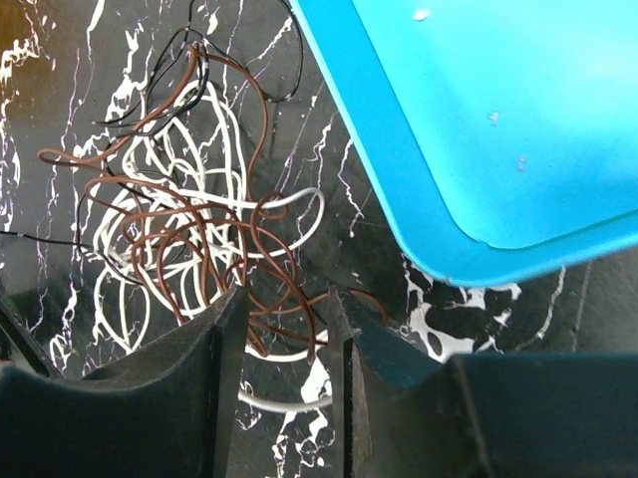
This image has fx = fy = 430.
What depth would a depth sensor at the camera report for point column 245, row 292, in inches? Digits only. 5.5
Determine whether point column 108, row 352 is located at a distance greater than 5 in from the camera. Yes
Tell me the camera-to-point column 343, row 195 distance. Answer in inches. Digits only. 7.3
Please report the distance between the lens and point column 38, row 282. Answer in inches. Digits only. 13.6
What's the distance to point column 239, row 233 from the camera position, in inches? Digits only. 8.0
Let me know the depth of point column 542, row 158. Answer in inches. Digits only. 5.6
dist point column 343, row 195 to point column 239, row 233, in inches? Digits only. 2.1
